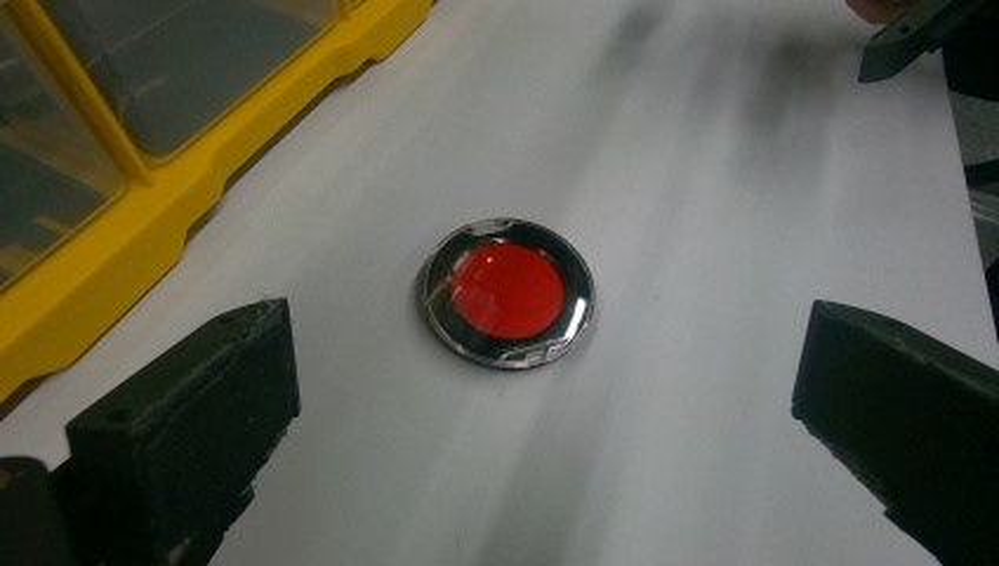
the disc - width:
6 cm
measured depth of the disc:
19 cm
